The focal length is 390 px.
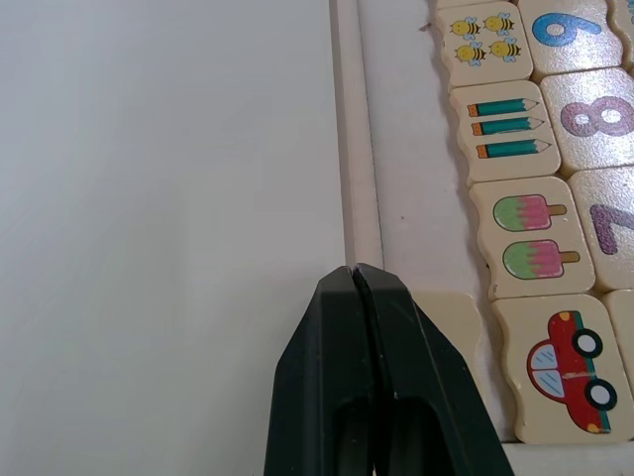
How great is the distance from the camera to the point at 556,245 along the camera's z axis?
0.11m

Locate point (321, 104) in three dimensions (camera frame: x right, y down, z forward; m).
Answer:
(0.001, -0.048, 0.139)

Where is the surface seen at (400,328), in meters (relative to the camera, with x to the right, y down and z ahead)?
(0.015, 0.016, 0.070)

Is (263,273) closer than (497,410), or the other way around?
(497,410)

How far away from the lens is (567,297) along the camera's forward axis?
0.338 feet

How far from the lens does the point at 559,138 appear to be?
119mm

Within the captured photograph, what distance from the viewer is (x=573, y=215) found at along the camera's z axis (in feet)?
0.36

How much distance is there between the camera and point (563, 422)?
9.4 centimetres

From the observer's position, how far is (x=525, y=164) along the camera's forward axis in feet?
0.39

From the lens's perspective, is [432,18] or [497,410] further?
[432,18]

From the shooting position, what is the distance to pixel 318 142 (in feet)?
0.44

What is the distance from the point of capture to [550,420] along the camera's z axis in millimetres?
94

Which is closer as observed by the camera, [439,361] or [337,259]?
[439,361]

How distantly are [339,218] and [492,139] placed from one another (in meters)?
0.06

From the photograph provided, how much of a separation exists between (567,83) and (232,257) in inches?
4.80

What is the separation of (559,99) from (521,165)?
0.03 m

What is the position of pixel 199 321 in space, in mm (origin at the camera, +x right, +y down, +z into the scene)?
(-36, 25, 117)

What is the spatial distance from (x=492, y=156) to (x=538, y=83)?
33 mm

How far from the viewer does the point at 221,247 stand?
12.5 centimetres

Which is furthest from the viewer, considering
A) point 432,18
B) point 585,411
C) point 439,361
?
point 432,18

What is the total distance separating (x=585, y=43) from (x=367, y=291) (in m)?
0.12

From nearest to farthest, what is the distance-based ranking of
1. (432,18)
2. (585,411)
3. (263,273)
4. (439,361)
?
(439,361) → (585,411) → (263,273) → (432,18)

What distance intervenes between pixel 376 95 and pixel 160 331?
0.347 ft
